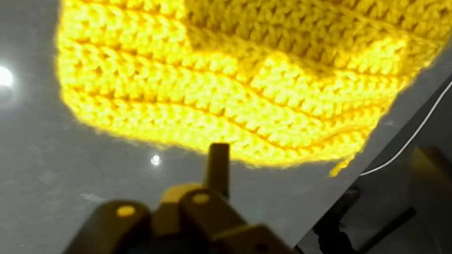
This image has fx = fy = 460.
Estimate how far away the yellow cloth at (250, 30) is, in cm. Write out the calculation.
Physical size ≈ 16.3 cm
Endpoints: (58, 30), (451, 30)
Apparent size = 451 - 58 = 393 px
Distance = focal length · physical size / apparent size = 460 · 16.3 / 393 = 19.1 cm
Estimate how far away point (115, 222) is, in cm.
10.8
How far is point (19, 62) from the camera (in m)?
0.225
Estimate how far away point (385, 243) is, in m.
2.493
